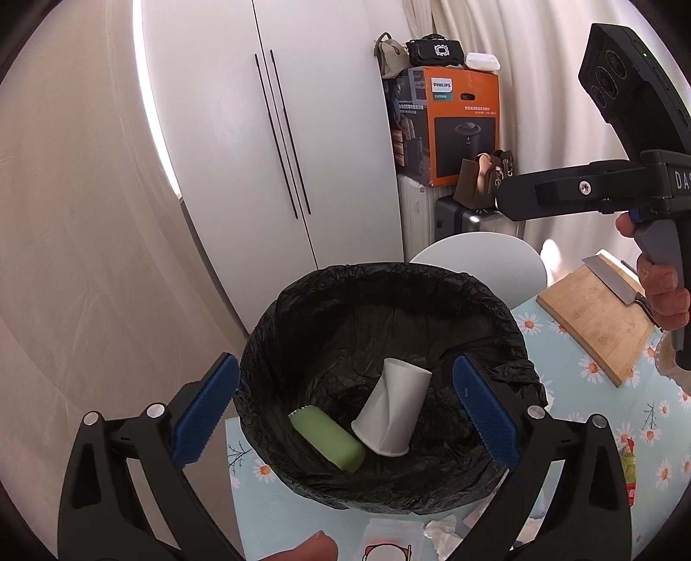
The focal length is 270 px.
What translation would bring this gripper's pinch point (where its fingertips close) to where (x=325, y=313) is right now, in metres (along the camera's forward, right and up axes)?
(0.179, -0.022, -0.003)

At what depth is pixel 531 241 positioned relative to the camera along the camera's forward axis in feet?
3.413

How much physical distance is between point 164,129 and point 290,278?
0.976m

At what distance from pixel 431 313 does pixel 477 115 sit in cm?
105.9

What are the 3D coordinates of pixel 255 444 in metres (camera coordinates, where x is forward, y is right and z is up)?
(0.147, -0.059, -0.110)

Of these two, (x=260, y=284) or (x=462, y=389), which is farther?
(x=260, y=284)

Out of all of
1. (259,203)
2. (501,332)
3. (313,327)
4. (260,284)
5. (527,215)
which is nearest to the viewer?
(527,215)

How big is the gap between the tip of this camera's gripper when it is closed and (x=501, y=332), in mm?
158

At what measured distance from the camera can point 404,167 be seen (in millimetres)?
1196

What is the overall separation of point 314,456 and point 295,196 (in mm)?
1100

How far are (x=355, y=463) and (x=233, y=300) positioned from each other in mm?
1274

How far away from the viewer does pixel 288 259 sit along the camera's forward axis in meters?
1.311

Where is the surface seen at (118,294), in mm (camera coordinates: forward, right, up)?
(426, -494, -31)

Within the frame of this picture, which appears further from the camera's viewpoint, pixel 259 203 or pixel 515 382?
pixel 259 203

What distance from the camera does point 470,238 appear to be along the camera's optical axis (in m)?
0.516

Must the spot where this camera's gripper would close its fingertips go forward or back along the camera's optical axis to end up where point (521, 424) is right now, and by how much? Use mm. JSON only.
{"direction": "back", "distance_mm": 72}

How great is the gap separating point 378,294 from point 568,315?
14.70 inches

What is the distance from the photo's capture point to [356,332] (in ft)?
1.120

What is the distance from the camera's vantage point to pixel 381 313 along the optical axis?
327mm

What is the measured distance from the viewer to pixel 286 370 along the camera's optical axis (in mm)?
268

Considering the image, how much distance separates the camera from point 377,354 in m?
0.359

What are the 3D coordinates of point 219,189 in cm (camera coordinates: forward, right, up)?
(101.8, -54.3, 39.6)

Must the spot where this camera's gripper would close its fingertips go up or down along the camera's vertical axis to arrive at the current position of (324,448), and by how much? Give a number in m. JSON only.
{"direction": "down", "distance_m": 0.133}

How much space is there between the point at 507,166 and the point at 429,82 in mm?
463

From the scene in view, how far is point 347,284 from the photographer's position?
300mm

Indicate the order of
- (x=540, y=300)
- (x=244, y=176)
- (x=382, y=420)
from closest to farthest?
(x=382, y=420) < (x=540, y=300) < (x=244, y=176)

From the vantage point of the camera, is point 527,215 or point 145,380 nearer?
point 527,215
